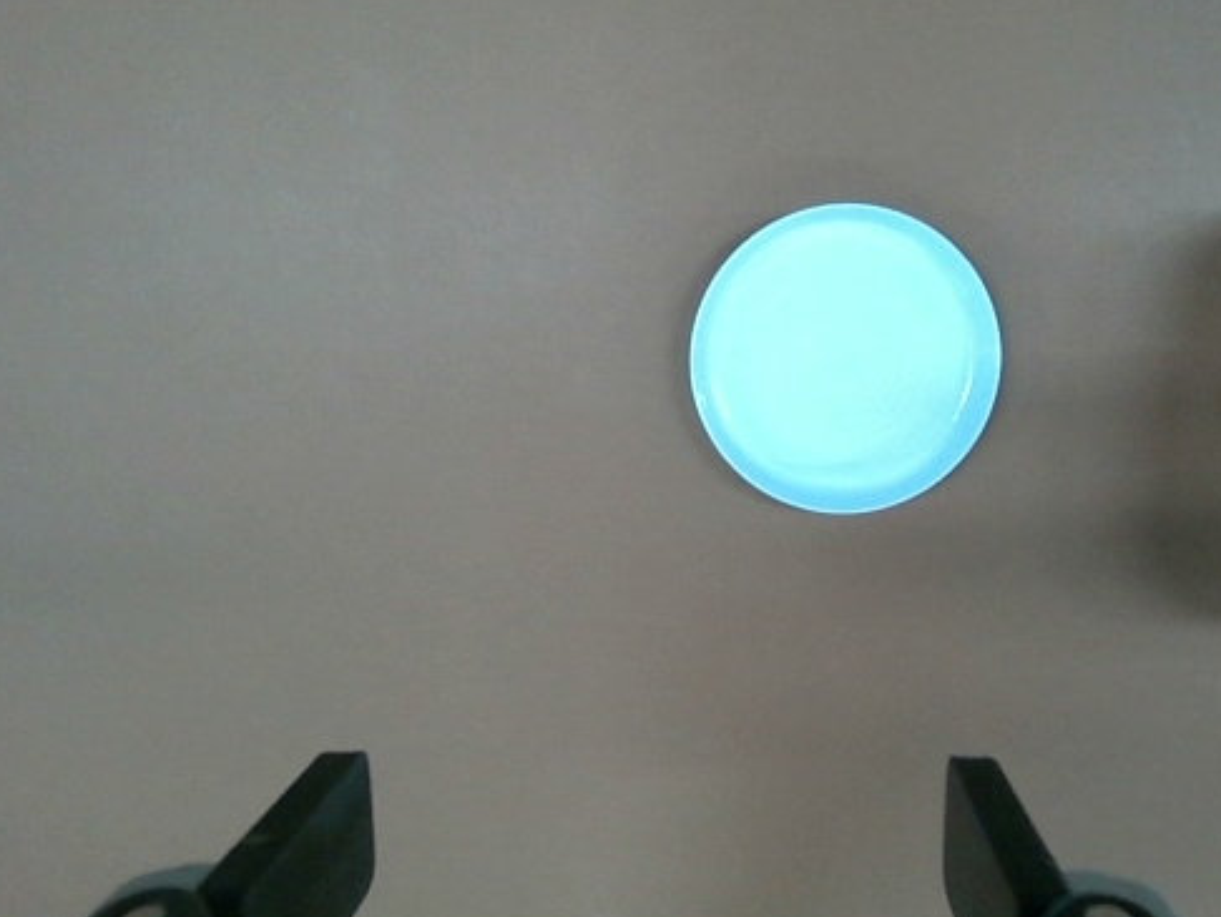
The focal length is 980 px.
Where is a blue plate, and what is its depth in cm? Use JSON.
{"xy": [847, 332], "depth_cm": 59.5}
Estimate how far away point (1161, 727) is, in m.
0.629
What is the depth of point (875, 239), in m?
0.583
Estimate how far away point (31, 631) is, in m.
0.641
